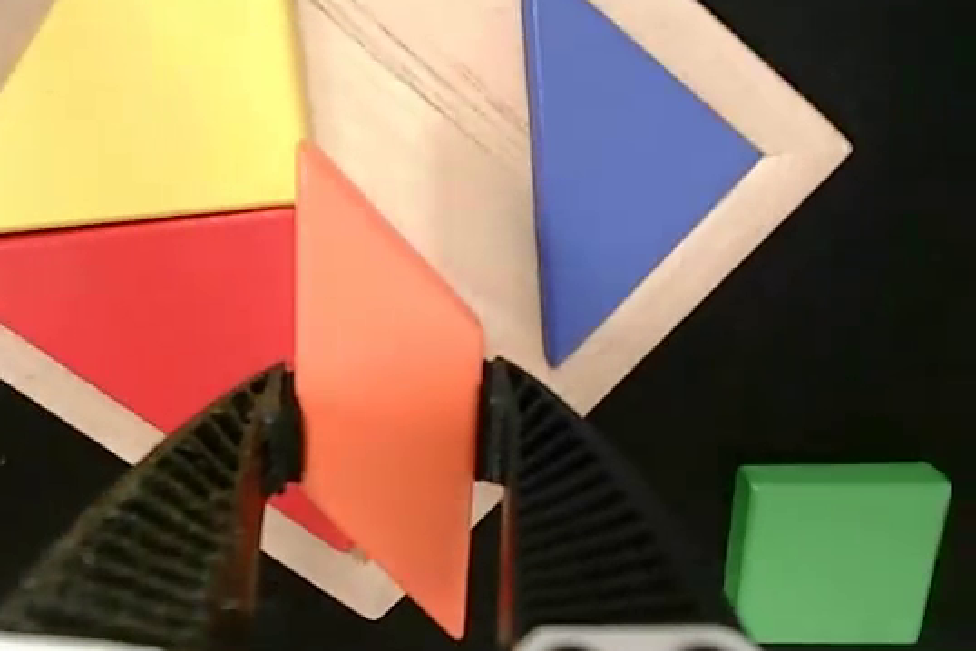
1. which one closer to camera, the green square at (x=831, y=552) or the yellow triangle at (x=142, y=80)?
The yellow triangle is the nearer one.
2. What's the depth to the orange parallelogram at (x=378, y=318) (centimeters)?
Looks like 12.3 cm.
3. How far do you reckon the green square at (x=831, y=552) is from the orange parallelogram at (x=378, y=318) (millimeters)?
The distance is about 98 mm.
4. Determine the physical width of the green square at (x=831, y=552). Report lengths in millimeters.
Best guess: 37 mm.
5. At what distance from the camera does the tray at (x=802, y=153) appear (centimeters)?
I'd estimate 12.8 cm.
